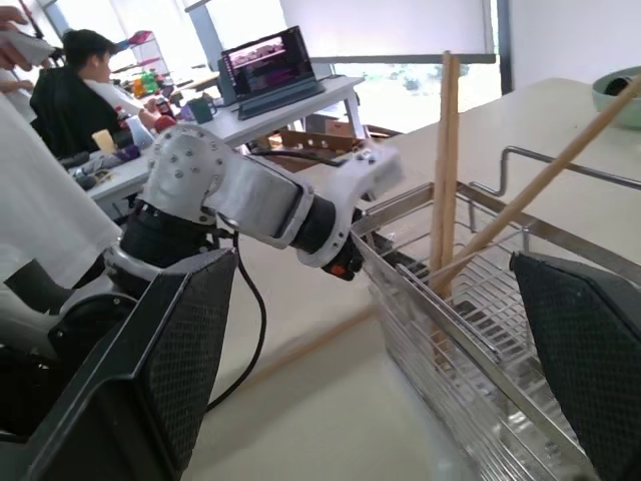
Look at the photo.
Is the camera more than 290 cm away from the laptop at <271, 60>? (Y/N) N
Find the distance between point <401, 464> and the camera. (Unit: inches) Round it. 10 in
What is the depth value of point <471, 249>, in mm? 250 mm
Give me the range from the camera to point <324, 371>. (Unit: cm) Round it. 35 cm
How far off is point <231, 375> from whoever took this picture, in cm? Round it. 37 cm
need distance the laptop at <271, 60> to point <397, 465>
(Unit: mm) 1307 mm
